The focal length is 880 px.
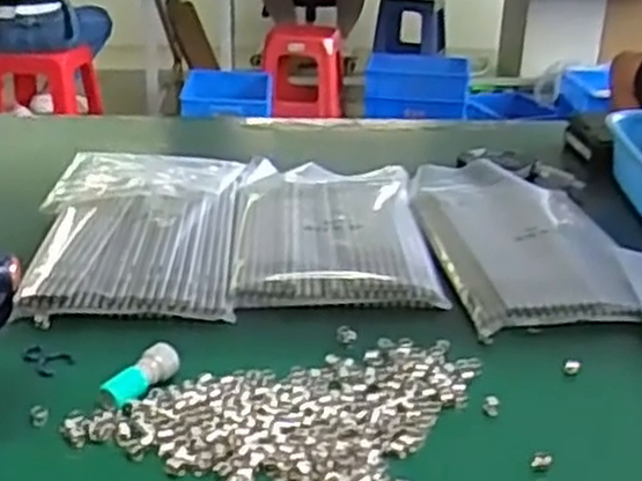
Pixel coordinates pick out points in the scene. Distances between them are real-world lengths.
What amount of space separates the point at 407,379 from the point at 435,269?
0.585 ft

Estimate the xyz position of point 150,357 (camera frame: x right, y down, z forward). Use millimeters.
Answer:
(-122, 84, 633)

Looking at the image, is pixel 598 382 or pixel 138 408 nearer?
pixel 138 408

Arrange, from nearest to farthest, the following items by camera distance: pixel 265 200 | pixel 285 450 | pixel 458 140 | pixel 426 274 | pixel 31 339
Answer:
pixel 285 450
pixel 31 339
pixel 426 274
pixel 265 200
pixel 458 140

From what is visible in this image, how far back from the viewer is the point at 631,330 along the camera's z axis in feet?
2.425

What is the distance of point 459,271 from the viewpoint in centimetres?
79.9

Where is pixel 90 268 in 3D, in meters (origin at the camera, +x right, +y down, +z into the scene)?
(-0.201, 0.025, 0.770)

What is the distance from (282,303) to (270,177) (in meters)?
0.275

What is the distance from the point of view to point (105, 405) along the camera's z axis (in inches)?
23.70

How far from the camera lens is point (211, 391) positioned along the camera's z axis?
621 millimetres

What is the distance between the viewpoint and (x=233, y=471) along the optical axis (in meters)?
0.543

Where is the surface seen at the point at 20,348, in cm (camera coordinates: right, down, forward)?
(-23.2, 8.3, 68.1)

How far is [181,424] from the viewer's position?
1.916 feet

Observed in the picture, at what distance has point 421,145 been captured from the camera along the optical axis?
3.922 feet

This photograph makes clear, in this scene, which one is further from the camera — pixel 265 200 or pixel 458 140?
pixel 458 140

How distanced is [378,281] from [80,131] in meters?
0.595

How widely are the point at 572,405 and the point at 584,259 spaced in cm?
22.7

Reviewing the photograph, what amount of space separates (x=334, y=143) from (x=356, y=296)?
45.6 cm

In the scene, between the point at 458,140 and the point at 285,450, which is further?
the point at 458,140

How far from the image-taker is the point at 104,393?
2.002ft

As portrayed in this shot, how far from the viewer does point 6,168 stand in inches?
46.14

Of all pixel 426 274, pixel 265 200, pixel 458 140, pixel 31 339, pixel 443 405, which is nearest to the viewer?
pixel 443 405

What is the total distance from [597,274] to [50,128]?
75.5 cm
